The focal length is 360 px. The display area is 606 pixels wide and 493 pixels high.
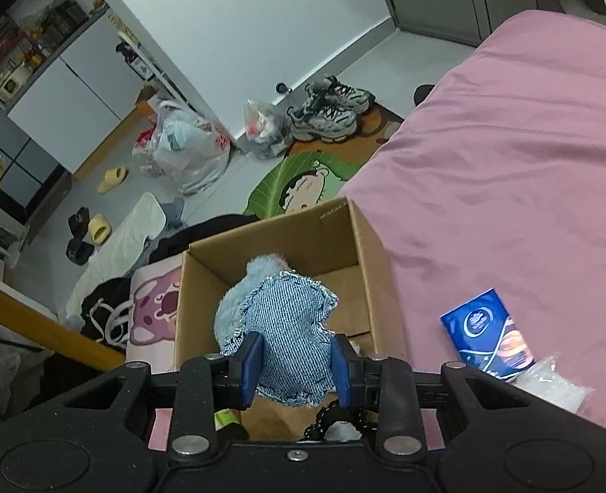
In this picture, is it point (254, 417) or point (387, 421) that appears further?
point (254, 417)

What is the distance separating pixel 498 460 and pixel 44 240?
96.95 inches

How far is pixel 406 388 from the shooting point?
80 millimetres

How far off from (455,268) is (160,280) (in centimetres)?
87.4

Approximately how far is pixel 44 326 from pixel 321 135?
957mm

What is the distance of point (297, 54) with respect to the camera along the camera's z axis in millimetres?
1196

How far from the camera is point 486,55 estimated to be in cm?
38.8

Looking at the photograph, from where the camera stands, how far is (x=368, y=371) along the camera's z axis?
3.95 inches

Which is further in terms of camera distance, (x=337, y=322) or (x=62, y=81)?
(x=62, y=81)

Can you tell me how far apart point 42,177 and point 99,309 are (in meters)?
1.916

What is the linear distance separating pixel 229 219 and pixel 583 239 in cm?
96.6

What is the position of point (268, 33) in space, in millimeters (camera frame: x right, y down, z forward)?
(-117, -735, 1088)

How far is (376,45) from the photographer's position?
133.3 cm

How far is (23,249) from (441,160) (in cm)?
271.9

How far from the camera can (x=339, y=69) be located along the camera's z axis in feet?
4.302

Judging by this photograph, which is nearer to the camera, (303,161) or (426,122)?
(426,122)

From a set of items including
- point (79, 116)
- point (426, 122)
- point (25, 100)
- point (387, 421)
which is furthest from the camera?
point (79, 116)

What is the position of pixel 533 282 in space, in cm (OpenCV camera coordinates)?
(18.5, 2.8, 24.6)

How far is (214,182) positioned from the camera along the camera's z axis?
127.6 centimetres

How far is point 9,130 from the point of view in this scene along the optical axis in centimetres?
182.3

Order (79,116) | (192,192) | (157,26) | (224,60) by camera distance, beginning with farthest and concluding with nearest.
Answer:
(79,116)
(192,192)
(224,60)
(157,26)

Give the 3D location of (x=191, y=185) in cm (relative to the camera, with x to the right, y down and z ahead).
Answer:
(-40.3, -22.2, 124.9)

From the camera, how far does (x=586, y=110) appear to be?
0.281m
